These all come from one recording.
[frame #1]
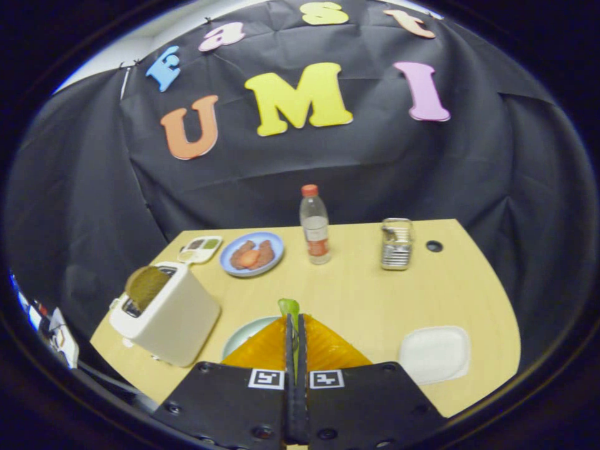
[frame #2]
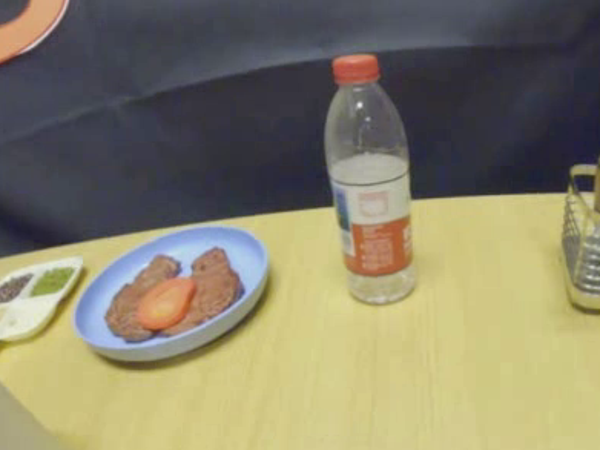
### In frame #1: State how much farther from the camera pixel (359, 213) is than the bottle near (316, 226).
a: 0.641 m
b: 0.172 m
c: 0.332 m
c

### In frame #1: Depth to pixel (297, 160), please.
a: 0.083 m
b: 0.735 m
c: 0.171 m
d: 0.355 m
b

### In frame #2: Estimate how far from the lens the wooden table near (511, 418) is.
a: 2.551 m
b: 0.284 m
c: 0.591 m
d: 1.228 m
b

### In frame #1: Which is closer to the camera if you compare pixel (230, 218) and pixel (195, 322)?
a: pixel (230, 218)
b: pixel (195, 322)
b

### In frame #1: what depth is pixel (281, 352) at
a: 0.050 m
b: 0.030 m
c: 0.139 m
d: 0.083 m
d

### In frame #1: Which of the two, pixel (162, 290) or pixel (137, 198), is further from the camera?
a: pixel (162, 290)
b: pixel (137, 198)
b

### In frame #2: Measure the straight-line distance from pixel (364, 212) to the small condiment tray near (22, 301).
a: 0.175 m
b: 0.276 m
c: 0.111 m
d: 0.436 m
d

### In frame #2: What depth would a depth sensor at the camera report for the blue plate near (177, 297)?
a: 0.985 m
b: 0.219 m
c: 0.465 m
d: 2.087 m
c

